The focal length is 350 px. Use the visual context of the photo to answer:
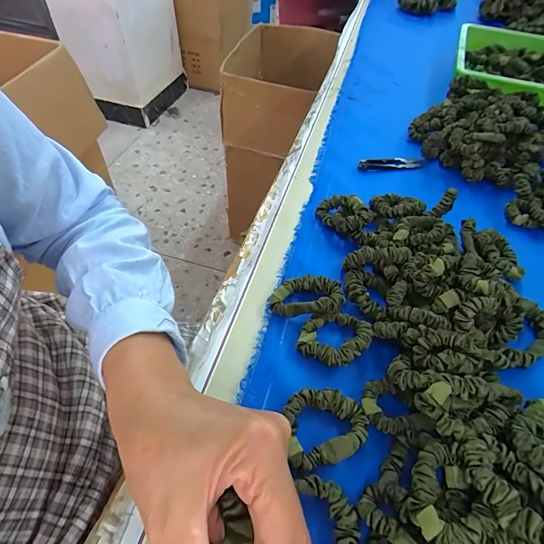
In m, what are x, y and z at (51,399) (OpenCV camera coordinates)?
(-0.218, 0.126, 0.347)

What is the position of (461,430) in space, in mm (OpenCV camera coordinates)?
(135, 112, 250)

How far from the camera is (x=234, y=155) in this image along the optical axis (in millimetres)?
1040

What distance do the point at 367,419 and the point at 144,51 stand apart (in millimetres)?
1839

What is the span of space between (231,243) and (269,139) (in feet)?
1.617

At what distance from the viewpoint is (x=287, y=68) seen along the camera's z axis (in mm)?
1174

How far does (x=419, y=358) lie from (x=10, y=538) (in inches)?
14.54

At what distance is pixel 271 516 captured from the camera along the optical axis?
14.9 centimetres

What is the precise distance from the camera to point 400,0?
3.174 ft

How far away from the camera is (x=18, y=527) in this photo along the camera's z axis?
297 millimetres

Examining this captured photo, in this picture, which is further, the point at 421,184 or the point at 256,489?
the point at 421,184

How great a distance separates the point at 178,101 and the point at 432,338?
6.525 ft

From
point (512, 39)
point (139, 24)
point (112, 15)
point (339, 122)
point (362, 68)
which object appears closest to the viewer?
point (339, 122)

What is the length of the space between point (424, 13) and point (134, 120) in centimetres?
134.9

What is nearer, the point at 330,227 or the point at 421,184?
the point at 330,227

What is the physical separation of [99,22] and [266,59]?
0.759 meters

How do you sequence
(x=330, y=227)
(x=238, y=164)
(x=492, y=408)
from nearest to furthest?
1. (x=492, y=408)
2. (x=330, y=227)
3. (x=238, y=164)

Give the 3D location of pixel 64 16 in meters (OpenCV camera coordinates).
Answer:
(-0.828, -1.020, 1.404)

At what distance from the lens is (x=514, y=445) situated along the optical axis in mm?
230

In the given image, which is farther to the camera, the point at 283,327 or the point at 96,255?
the point at 283,327

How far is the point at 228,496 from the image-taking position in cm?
17.1

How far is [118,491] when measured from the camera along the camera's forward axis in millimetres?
247

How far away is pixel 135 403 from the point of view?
0.189m
